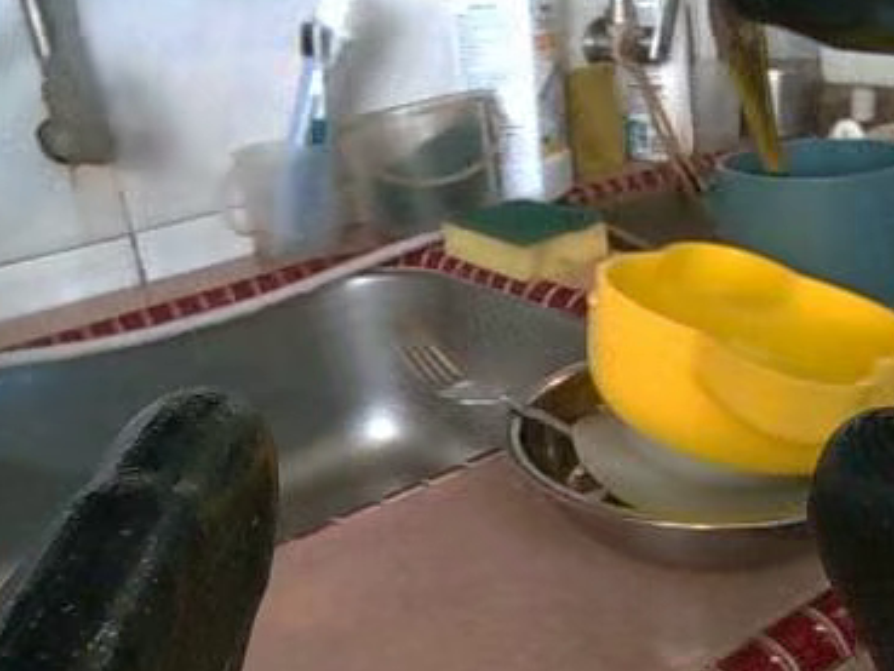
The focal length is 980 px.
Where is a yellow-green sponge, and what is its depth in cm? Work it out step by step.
Position in the image: (524, 241)
Opposite edges: (441, 227), (609, 250)
Size in pixels = sqrt((609 - 441)**2 + (250 - 227)**2) = 170 px
Physical size ~ 11.6 cm
Distance from the camera = focal length * physical size / size in pixels = 980 * 11.6 / 170 = 66.9 cm
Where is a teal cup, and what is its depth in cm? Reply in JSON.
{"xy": [824, 216], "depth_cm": 37.5}
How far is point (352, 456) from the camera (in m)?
0.723
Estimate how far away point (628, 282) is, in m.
0.360
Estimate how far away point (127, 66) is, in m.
0.668
